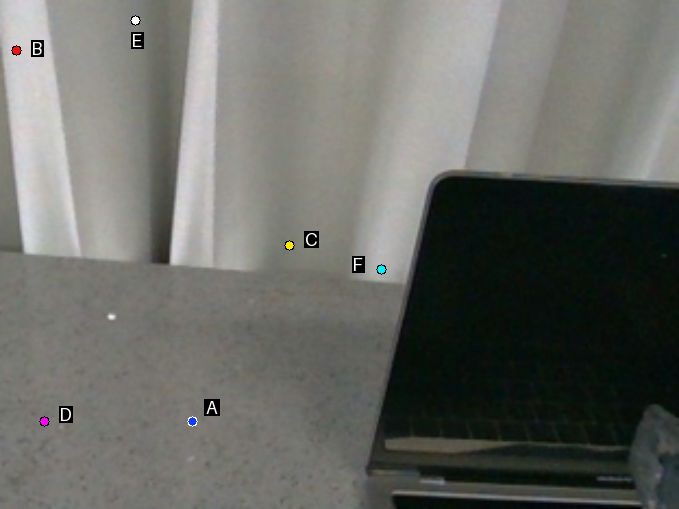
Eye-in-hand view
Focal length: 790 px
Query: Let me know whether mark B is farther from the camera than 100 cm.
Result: no
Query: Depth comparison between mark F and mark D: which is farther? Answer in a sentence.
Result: For mark F versus mark D, the deeper object is mark F.
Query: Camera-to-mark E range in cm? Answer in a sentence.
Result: The camera is separated from mark E by 55.6 cm.
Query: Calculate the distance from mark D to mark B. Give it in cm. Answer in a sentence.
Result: Between mark D and mark B, the distance is 26.3 cm.
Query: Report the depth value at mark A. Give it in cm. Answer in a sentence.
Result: The range from the camera to mark A is 51.0 cm.
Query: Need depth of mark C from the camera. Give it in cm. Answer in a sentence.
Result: Relative to the camera, mark C sits at a depth of 68.8 cm.
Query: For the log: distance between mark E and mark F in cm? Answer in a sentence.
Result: A string stretched from mark E to mark F would measure 28.9 cm.
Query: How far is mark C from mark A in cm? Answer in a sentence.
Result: The estimated distance from mark A to mark C is 21.9 cm.
